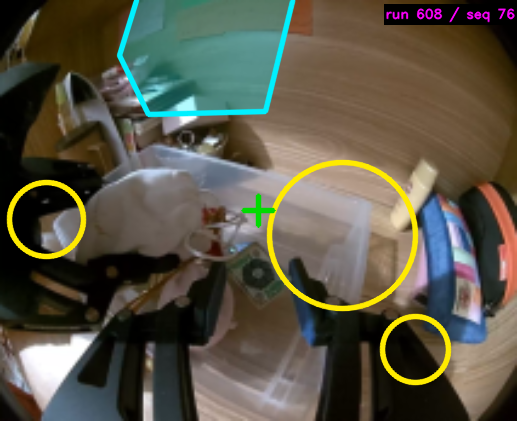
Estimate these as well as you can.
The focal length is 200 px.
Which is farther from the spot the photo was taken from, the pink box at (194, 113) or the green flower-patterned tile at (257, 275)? The pink box
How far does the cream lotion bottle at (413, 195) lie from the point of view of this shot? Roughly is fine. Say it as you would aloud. Eighteen centimetres
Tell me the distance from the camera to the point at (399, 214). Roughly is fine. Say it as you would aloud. Twenty-two centimetres
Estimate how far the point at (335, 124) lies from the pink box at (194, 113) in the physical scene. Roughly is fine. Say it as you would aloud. Eighteen centimetres
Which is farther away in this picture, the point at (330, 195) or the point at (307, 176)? The point at (307, 176)
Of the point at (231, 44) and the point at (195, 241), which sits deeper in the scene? The point at (231, 44)
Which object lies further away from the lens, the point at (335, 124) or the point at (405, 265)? The point at (335, 124)
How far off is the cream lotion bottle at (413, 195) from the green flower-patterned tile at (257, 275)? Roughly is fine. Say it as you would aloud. Twenty-one centimetres
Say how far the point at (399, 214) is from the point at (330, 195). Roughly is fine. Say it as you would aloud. Fourteen centimetres
